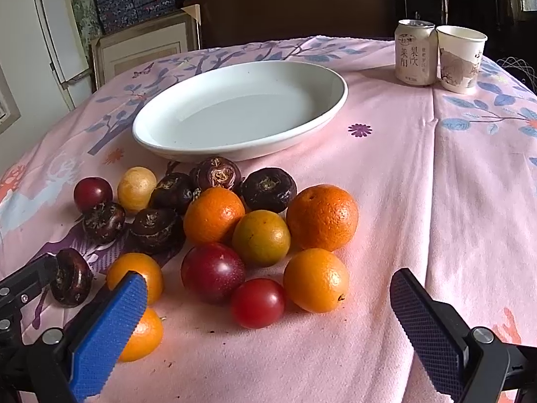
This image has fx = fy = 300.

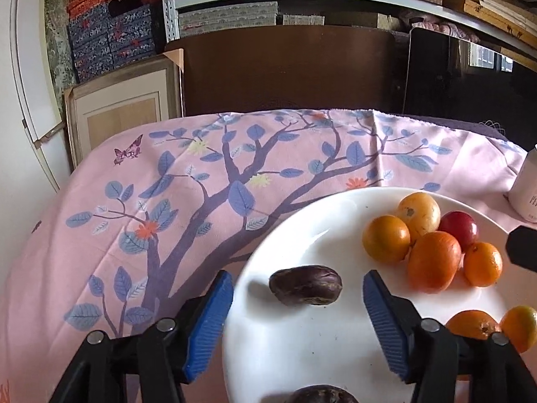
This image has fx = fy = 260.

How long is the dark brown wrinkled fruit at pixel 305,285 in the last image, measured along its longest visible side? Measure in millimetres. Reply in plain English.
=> Maybe 45 millimeters.
